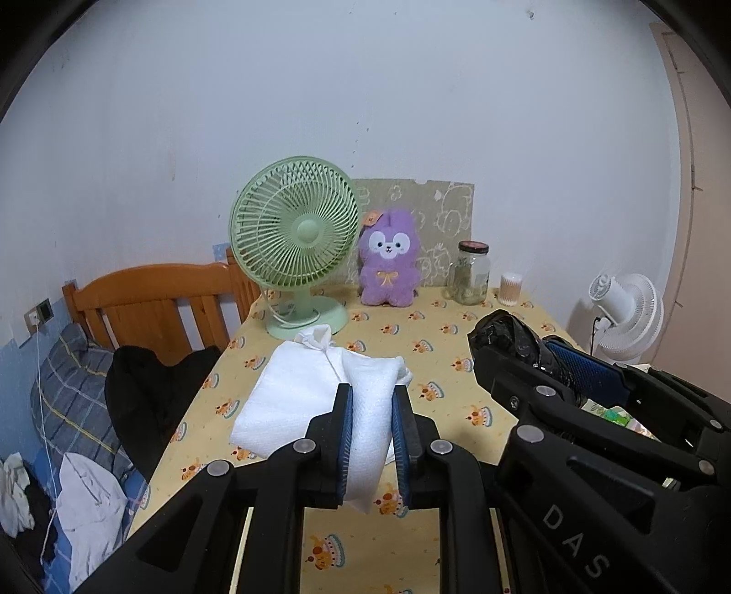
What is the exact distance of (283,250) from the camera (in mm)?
389

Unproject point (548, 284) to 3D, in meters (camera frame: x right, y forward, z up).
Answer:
(0.563, 0.745, 0.109)

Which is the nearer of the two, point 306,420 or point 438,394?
point 306,420

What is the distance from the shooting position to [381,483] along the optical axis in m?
0.27

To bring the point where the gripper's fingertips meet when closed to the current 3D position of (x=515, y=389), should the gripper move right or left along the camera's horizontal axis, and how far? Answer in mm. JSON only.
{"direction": "right", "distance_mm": 52}

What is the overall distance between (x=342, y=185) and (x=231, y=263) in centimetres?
40.6

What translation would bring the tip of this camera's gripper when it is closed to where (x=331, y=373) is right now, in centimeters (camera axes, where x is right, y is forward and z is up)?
(-1.8, 0.3, 0.9)

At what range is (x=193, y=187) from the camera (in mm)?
575

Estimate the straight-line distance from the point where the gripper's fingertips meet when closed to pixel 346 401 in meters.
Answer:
0.03

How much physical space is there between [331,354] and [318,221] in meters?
0.30

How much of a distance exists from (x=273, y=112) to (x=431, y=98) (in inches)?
14.91

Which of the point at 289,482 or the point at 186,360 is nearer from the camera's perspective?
the point at 289,482

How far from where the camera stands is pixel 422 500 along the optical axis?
0.06 meters

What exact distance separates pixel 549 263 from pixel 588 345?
0.966ft

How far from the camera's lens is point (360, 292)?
2.289 ft

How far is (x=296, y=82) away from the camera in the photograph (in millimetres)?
476

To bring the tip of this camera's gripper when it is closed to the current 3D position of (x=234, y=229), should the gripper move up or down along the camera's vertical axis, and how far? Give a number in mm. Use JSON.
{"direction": "up", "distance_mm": 163}

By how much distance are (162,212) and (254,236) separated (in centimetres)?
50.6

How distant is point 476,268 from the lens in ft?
1.96

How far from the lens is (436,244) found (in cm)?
69.0

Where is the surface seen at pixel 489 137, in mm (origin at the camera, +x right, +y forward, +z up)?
(305, 554, 459)

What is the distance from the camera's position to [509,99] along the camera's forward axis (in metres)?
0.49

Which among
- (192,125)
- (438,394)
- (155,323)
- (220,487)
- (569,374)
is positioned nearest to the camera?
(220,487)

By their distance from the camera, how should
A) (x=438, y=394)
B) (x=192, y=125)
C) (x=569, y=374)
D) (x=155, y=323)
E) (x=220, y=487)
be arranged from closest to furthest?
(x=220, y=487), (x=569, y=374), (x=438, y=394), (x=192, y=125), (x=155, y=323)

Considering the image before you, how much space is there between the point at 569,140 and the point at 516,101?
20.7 cm

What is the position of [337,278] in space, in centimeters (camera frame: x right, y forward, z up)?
(-8.0, 72.6, 10.6)

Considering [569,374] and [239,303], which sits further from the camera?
[239,303]
